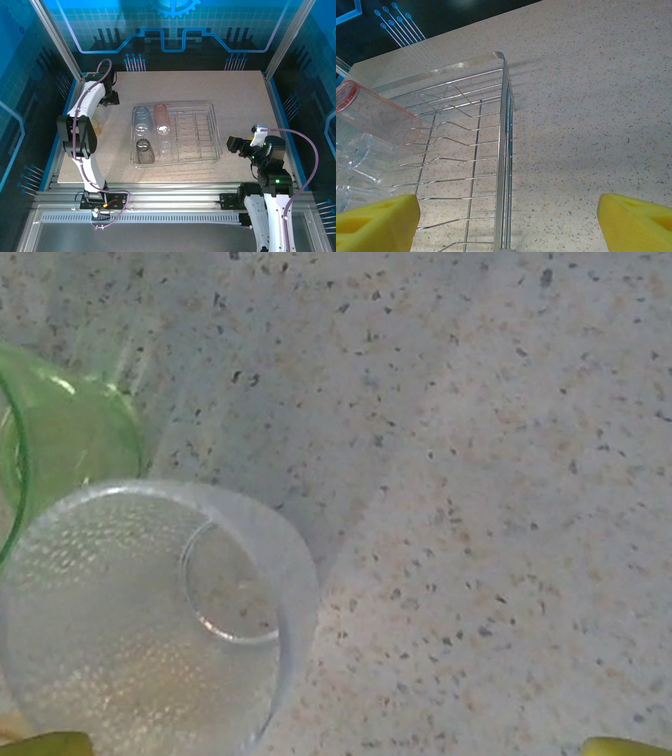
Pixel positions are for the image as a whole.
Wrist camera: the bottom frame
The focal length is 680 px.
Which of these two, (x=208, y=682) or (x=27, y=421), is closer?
(x=27, y=421)

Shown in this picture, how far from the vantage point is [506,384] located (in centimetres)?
20.9

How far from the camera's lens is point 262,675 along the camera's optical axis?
0.739 feet

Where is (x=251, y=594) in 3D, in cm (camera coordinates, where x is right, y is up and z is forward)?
(-2.9, -3.1, 22.9)

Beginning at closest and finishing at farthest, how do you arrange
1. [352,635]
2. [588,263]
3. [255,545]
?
1. [255,545]
2. [588,263]
3. [352,635]

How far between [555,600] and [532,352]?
0.250ft

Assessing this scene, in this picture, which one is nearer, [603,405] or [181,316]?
[603,405]

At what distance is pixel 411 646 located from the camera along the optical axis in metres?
0.22

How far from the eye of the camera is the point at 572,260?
20.3cm

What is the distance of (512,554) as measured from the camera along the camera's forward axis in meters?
0.21

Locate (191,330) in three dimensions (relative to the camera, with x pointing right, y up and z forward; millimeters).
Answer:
(-49, 58, 227)

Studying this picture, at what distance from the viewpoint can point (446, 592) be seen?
0.708ft

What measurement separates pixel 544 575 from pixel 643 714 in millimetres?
53

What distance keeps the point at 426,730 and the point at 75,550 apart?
0.409ft

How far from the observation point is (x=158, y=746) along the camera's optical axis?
0.17 m

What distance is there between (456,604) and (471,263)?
0.11 m

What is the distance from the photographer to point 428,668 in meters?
0.22
